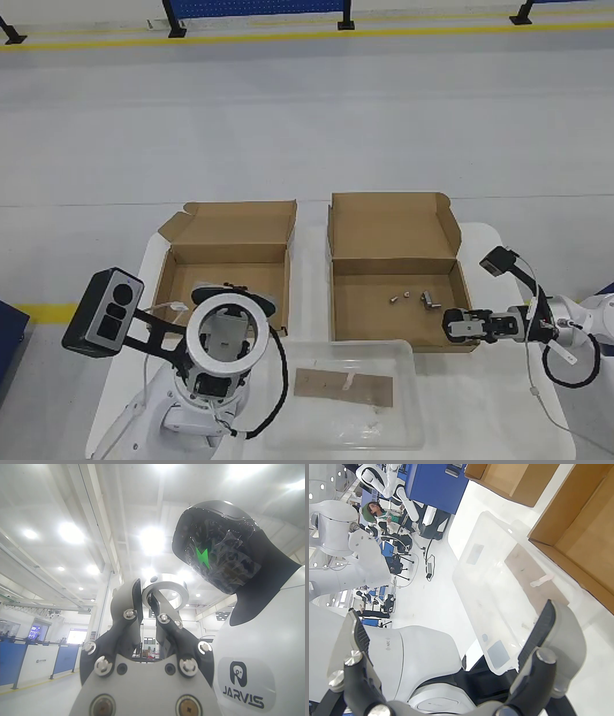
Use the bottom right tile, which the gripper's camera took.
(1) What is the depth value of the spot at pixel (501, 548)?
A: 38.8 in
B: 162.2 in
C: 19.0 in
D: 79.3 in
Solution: C: 19.0 in
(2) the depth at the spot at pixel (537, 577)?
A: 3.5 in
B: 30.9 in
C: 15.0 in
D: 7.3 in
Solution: C: 15.0 in
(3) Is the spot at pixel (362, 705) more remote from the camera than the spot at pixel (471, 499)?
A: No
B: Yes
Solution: A: No
